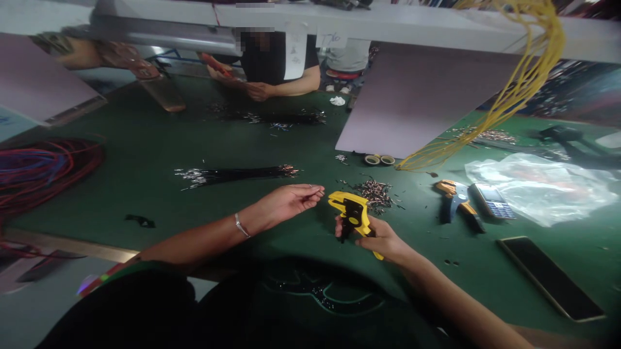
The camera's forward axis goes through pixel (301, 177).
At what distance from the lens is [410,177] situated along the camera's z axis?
18.09 inches

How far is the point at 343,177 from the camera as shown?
0.44m

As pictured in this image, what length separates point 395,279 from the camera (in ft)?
1.00

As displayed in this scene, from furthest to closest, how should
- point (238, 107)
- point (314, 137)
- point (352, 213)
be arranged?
point (238, 107), point (314, 137), point (352, 213)

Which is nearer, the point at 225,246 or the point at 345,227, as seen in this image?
the point at 225,246

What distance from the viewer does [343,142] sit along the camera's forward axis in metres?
0.48

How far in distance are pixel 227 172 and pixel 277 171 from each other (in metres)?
0.14

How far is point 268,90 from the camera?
0.64 meters

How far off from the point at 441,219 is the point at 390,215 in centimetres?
12.9

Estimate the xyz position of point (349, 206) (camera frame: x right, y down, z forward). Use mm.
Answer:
(80, 65, 255)

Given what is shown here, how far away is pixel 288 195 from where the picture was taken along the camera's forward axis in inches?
11.09

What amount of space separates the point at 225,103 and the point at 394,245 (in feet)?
2.69

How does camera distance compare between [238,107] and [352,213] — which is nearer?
[352,213]

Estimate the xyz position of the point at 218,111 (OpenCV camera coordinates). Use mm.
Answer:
(-329, -339, 609)

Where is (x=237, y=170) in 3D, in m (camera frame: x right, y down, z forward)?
(-0.183, -0.021, 0.442)

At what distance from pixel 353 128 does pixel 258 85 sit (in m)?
0.46

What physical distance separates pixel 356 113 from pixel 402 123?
120 mm

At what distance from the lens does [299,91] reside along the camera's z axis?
695 mm

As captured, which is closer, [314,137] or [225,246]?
[225,246]

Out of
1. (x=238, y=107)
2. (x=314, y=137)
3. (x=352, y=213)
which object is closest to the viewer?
(x=352, y=213)

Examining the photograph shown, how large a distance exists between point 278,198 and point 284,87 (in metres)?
0.69

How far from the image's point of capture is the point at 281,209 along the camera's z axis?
27.0 centimetres

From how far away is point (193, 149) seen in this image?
1.623ft
